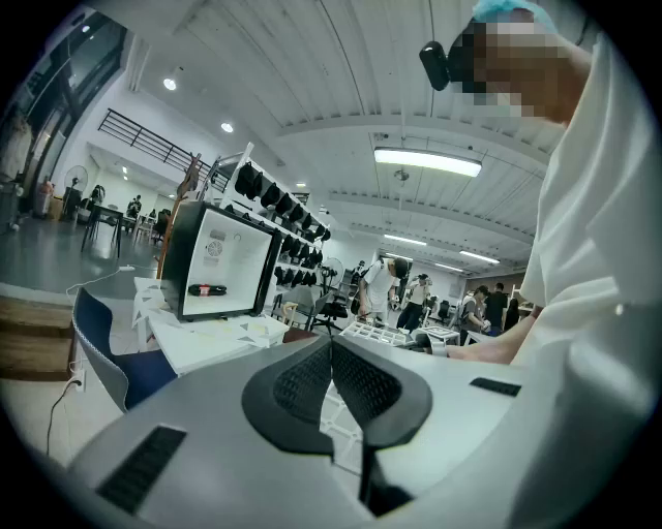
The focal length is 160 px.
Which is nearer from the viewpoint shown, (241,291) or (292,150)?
(241,291)

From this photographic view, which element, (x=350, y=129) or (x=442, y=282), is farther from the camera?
(x=442, y=282)

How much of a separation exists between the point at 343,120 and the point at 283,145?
1.091 m

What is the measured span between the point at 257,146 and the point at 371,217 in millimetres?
3182

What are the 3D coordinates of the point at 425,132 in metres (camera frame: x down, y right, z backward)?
(-1.345, 0.970, -1.162)

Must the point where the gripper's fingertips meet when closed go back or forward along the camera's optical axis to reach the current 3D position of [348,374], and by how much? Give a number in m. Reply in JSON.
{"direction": "back", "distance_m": 0.023}

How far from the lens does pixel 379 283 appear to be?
167.0 centimetres

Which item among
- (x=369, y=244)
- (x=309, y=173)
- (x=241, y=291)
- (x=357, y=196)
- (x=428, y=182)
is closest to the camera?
(x=241, y=291)

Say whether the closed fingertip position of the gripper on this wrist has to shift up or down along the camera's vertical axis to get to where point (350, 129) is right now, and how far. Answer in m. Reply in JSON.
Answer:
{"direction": "up", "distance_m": 1.561}

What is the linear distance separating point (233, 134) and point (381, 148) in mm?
2397

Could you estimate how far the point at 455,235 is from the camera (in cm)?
342.5

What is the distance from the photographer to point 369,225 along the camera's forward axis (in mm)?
4676

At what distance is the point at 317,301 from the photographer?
207.6 cm

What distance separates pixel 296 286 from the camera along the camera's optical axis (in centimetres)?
222.6

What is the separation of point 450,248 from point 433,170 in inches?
123.29

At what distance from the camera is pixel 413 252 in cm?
477.8

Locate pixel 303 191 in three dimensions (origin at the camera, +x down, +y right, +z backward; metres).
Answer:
(-1.713, -0.628, -3.447)

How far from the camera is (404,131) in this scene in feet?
4.014

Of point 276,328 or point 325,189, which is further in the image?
point 325,189

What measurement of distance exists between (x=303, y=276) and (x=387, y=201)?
7.617 feet

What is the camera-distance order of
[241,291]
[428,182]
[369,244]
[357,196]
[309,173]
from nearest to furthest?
[241,291], [428,182], [309,173], [357,196], [369,244]

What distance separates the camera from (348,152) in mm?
2053

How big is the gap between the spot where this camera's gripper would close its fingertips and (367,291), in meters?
1.688

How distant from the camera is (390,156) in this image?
146.1 cm

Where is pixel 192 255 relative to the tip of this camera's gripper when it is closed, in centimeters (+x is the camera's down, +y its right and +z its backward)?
(-8.4, -49.1, -33.6)

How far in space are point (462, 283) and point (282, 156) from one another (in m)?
6.498

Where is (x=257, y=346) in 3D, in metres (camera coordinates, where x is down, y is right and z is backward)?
(0.336, -0.298, -0.559)
